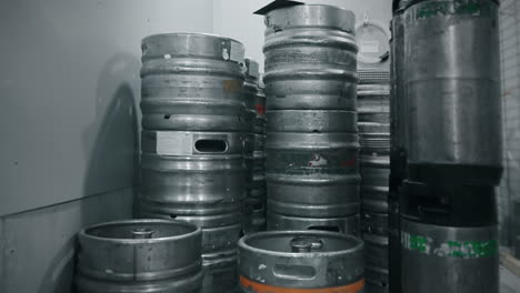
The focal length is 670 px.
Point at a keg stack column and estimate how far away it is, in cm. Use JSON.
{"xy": [255, 151], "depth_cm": 315.2}
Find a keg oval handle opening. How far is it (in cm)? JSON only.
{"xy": [293, 272], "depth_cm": 200.6}
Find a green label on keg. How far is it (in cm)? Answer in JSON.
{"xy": [450, 246], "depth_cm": 195.6}
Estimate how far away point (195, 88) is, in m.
2.522
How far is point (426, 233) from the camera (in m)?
1.991
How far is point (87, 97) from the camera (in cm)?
241.9
